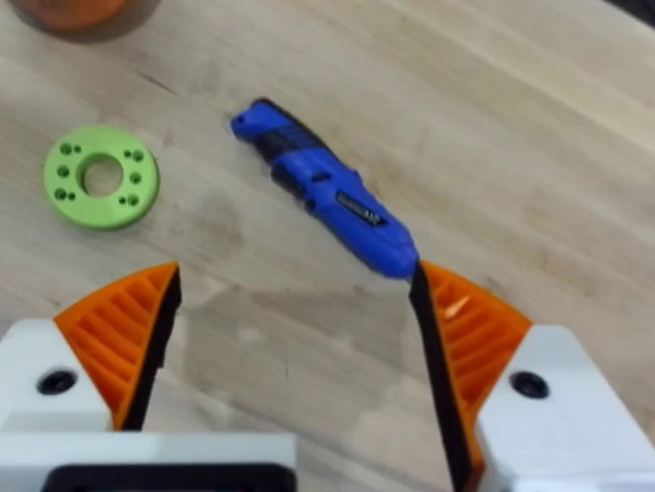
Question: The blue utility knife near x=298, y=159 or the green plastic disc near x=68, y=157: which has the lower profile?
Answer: the green plastic disc

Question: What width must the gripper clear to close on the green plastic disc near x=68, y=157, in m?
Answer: roughly 0.090 m

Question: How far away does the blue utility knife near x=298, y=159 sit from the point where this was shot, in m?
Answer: roughly 0.421 m

